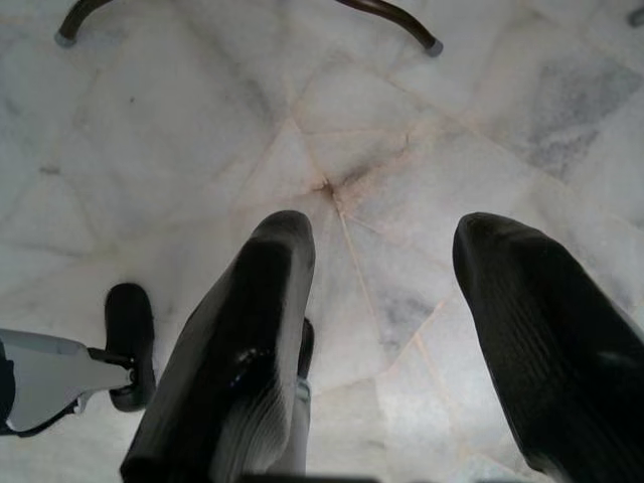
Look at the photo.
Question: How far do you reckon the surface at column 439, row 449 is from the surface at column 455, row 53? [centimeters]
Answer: 66.6

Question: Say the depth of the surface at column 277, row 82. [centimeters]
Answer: 69.5

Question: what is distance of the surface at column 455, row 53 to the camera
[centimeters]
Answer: 71.1

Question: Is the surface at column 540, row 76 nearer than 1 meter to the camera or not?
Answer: yes

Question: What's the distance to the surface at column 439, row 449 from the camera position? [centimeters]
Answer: 65.2

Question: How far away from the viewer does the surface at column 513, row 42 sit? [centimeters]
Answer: 71.9

